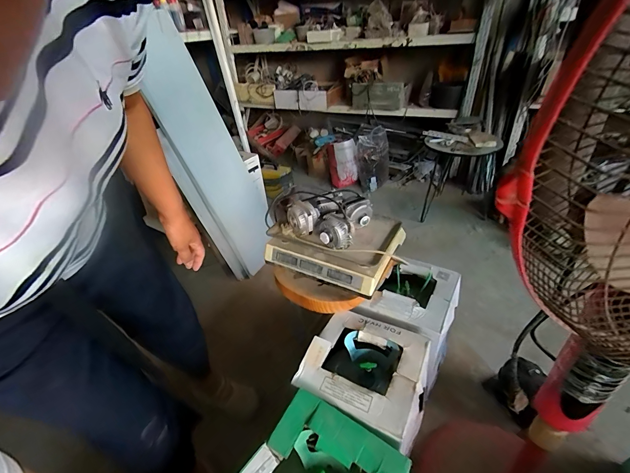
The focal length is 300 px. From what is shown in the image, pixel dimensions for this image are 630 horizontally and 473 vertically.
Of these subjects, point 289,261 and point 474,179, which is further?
point 474,179

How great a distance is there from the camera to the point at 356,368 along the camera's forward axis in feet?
2.483

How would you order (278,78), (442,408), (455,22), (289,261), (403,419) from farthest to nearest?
1. (278,78)
2. (455,22)
3. (442,408)
4. (289,261)
5. (403,419)

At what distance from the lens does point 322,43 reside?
205.4 cm

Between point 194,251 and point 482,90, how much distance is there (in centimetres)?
222.0

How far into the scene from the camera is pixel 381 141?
2.050m

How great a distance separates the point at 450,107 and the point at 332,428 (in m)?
2.115

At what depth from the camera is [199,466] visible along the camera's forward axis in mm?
832

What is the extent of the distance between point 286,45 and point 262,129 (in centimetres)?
74.5

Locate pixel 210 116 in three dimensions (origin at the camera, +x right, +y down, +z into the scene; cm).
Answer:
(-49.8, -57.3, 143.7)

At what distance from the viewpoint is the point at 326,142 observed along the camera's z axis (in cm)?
224.8

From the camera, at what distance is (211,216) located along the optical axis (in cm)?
140.0

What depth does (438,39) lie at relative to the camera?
179.0cm

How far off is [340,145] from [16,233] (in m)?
2.010

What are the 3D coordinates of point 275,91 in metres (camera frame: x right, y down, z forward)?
(-0.303, -1.121, 2.332)

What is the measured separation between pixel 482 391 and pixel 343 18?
94.41 inches

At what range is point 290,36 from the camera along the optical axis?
223.8 cm

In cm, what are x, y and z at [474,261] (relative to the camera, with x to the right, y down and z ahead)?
(81.2, 12.5, 153.4)

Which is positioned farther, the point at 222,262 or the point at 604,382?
the point at 222,262

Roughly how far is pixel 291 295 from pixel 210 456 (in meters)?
0.513

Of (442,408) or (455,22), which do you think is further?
(455,22)

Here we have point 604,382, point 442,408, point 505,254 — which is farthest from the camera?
point 505,254

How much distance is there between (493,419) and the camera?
93.2 cm
